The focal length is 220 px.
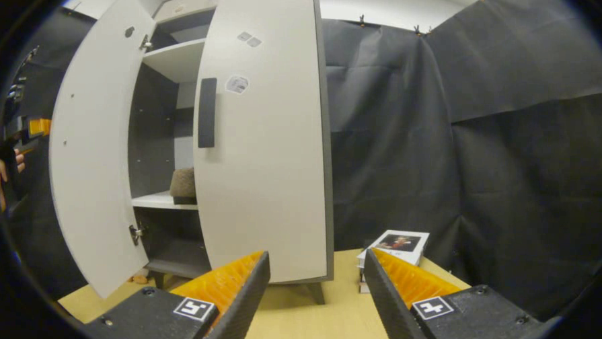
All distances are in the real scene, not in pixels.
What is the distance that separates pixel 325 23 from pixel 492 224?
1443mm

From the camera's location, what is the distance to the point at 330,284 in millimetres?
541

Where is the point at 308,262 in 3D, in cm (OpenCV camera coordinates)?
(1.4, 22.7, 42.4)

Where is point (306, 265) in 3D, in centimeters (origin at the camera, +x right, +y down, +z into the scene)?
(0.9, 23.4, 42.3)

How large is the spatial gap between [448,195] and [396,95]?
65.2cm

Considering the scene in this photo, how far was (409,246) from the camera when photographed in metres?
0.576

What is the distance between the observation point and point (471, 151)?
802mm

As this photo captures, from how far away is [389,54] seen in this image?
0.913m

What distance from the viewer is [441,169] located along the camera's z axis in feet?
3.060

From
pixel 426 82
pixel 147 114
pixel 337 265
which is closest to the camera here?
pixel 147 114

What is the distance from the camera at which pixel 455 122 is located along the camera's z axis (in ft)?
2.860

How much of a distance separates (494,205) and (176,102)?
4.701 ft

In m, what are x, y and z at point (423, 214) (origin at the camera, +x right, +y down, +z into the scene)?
(0.632, 0.266, 0.969)

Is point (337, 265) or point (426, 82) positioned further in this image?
point (426, 82)

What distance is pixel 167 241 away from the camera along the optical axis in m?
0.545

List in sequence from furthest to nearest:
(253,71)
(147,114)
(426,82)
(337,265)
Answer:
(426,82) → (337,265) → (147,114) → (253,71)

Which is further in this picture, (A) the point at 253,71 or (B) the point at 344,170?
(B) the point at 344,170

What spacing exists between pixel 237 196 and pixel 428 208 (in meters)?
0.982

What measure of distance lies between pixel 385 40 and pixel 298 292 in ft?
4.377

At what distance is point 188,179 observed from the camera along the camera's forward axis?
37.6 cm

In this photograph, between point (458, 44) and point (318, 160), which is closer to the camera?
point (318, 160)

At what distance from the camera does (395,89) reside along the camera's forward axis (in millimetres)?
937

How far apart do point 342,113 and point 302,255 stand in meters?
0.723
